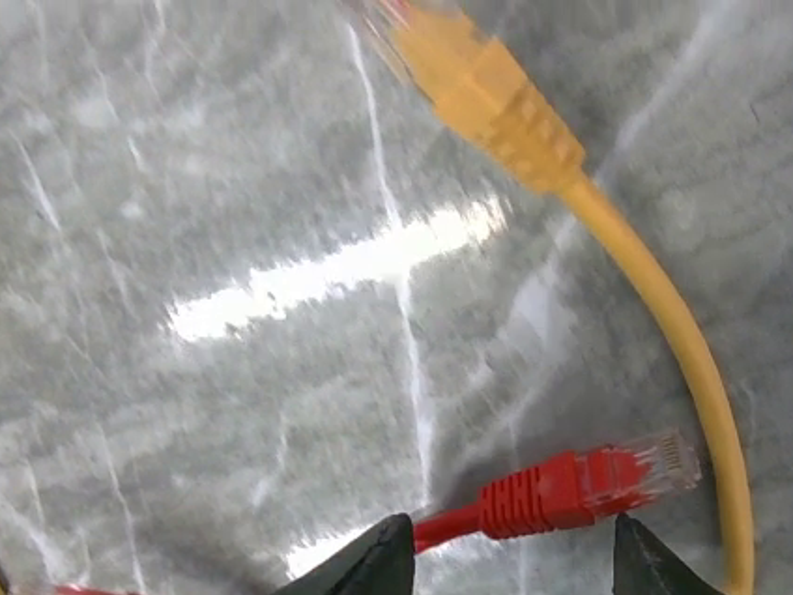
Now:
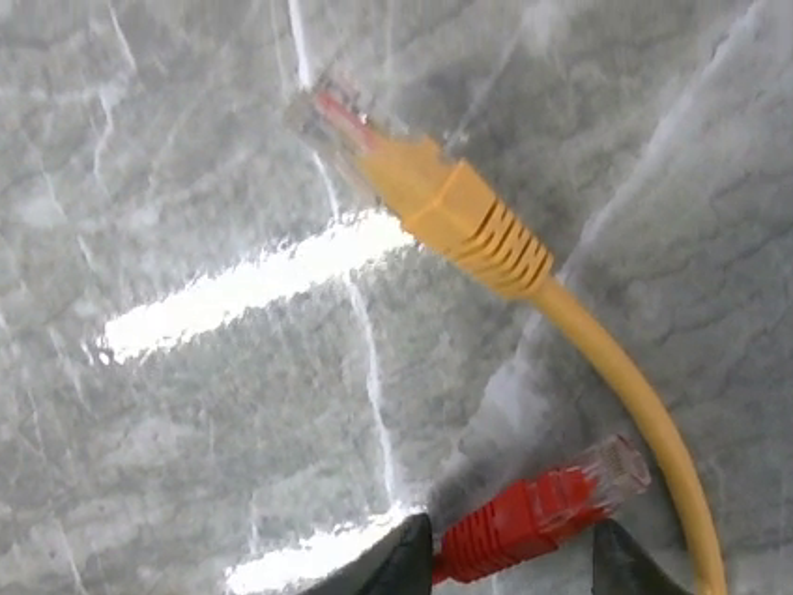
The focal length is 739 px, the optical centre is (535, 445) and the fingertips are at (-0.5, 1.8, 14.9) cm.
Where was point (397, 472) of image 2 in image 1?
[423, 385]
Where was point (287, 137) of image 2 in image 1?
[327, 32]
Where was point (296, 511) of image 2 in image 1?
[324, 423]
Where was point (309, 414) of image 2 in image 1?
[341, 323]
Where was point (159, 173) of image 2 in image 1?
[206, 74]
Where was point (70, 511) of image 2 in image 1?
[110, 415]
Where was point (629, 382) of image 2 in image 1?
[661, 296]
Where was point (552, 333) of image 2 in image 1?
[583, 239]
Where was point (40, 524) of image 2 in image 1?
[83, 427]
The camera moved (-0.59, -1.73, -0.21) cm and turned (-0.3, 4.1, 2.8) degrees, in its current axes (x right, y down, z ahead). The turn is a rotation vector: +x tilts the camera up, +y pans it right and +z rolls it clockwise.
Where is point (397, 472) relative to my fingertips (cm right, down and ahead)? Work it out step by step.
Match in image 1: (423, 385)
Lens distortion: small
With the camera's turn undone = (423, 385) rotated by (0.3, -4.1, -2.8) degrees = (365, 387)
Parallax in y = 387 − 472 = -85 px
Pixels from centre = 387 − 445 = -58 px
Depth = (focal length × move down − pixels from centre × move ahead) / parallax = (739 × (-1.73) − (-58) × (-0.21)) / (-85) = (-1278.47 − 12.18) / (-85) = -1290.65 / (-85) = 15.2 cm
Right of the camera = (x − centre x) × depth / focal length = (397 − 535) × 15.2 / 739 = -2.8 cm
Down from the camera = (y − centre y) × depth / focal length = (472 − 445) × 15.2 / 739 = 0.6 cm
From the fingertips = (right, down, depth) − fingertips = (-2.8, 0.6, 15.2) − (-0.5, 1.8, 14.9) = (-2.3, -1.2, 0.3) cm
Would the fingertips close on that exact spot? maybe
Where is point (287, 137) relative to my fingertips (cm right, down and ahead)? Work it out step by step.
Match in image 1: (327, 32)
Lens distortion: small
With the camera's turn undone = (327, 32) rotated by (0.3, -4.1, -2.8) degrees = (247, 29)
Parallax in y = 29 − 137 = -108 px
Pixels from centre = 29 − 445 = -416 px
Depth = (focal length × move down − pixels from centre × move ahead) / parallax = (739 × (-1.73) − (-416) × (-0.21)) / (-108) = (-1278.47 − 87.36) / (-108) = -1365.83 / (-108) = 12.6 cm
Right of the camera = (x − centre x) × depth / focal length = (287 − 535) × 12.6 / 739 = -4.2 cm
Down from the camera = (y − centre y) × depth / focal length = (137 − 445) × 12.6 / 739 = -5.3 cm
From the fingertips = (right, down, depth) − fingertips = (-4.2, -5.3, 12.6) − (-0.5, 1.8, 14.9) = (-3.7, -7.1, -2.3) cm
Would the fingertips close on that exact spot? no
